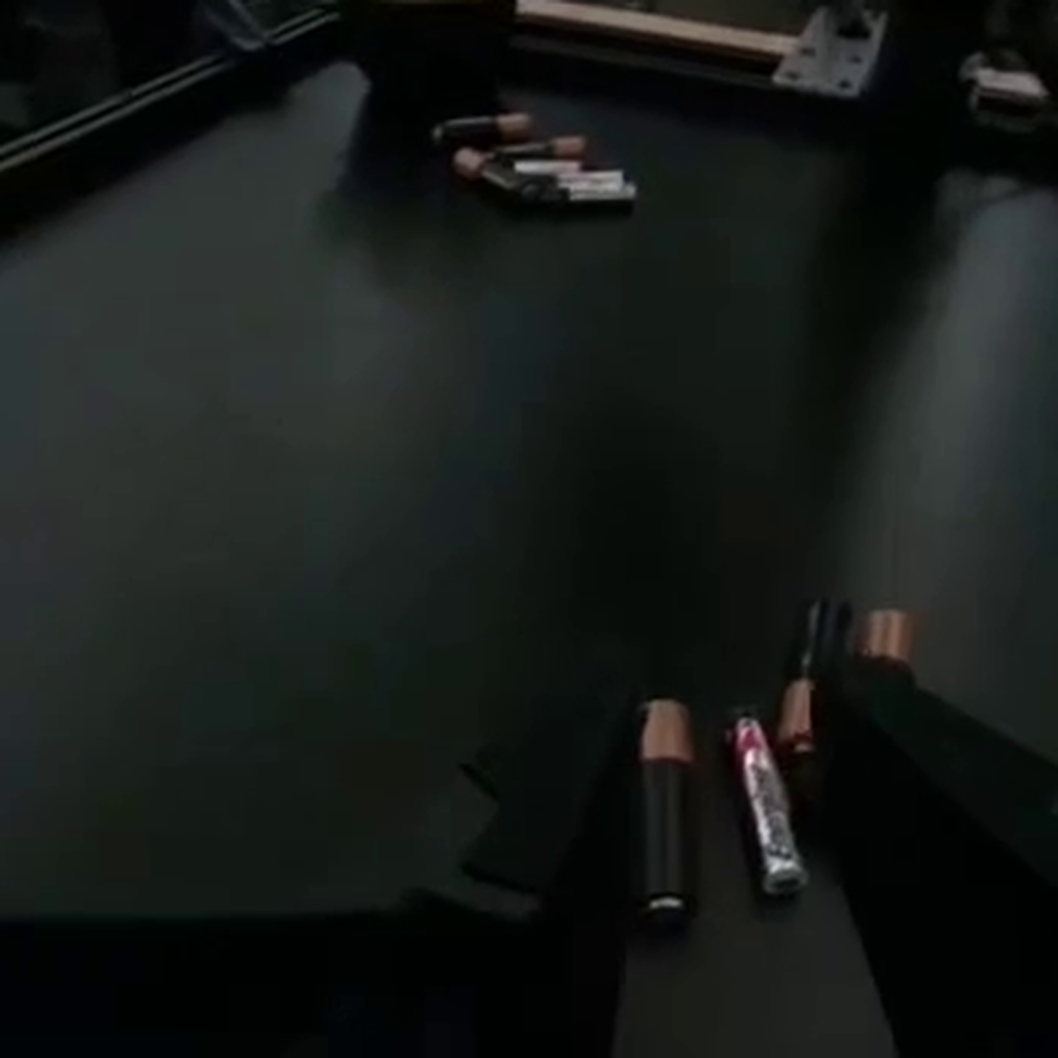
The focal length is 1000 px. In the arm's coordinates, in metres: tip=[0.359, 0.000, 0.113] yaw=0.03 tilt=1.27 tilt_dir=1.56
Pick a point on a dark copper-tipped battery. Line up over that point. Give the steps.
Dark copper-tipped battery: pixel (667, 860)
Where the gripper would land: below the picture
Error right in the picture ~ 0.009 m
Error up in the picture ~ 0.047 m
Picture right, in the arm's axes = (cos(yaw), sin(yaw)) = (cos(0.03), sin(0.03)) = (1.000, 0.030)
Picture up, in the arm's axes = (-sin(yaw), cos(yaw)) = (-0.030, 1.000)
Move = error right * picture right + error up * picture up = 0.009 * (1.000, 0.030) + 0.047 * (-0.030, 1.000) = (0.008, 0.047) m
Goal = tip + move = (0.359, 0.000) + (0.008, 0.047) = (0.367, 0.047) m
Length of the move = sqrt(0.008**2 + 0.047**2) = 0.048 m
Lined up before moving (within 0.02 m)? 0.048 >= 0.02, so no
